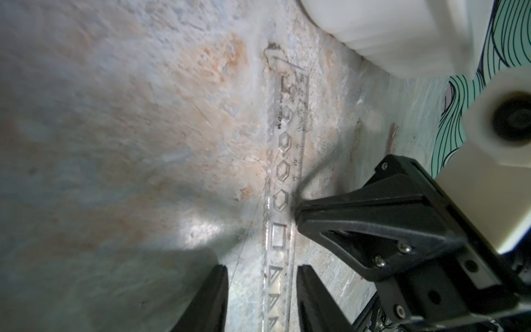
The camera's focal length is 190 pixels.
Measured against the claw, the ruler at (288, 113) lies right.
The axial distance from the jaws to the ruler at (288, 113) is five centimetres.
